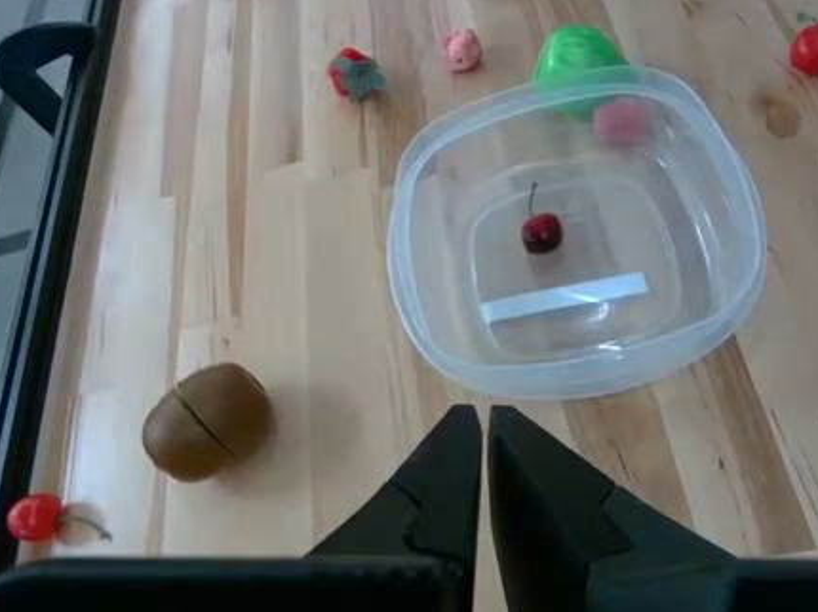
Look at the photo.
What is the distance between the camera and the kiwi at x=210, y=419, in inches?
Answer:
Around 11.8 inches
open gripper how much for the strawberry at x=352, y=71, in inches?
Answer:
Around 1.3 inches
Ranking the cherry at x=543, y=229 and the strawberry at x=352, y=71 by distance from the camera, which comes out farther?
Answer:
The strawberry
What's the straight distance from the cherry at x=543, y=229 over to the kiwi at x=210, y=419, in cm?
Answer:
Around 19.9 centimeters
